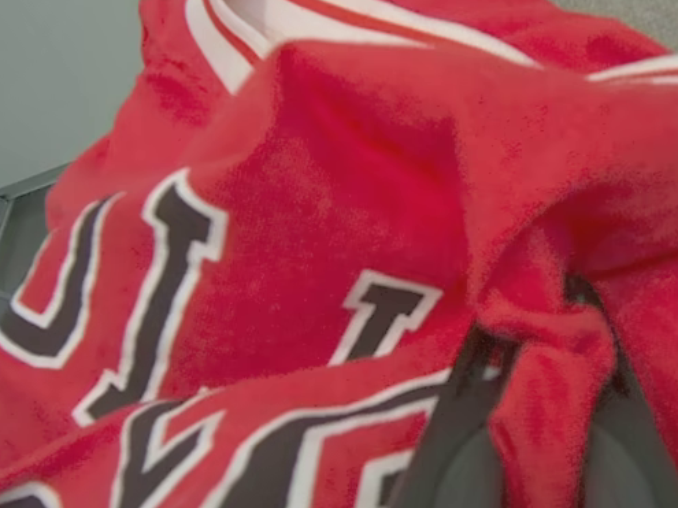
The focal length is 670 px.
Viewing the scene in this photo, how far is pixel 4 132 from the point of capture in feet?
2.92

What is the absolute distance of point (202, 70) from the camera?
18.7 cm

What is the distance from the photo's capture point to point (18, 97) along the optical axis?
0.83 m

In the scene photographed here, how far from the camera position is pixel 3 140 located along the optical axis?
0.91 metres

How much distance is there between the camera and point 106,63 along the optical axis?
76.9 cm

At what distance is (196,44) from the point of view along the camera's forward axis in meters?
0.19

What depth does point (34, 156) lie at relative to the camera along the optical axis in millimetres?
930

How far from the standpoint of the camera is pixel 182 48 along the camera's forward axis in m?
0.19
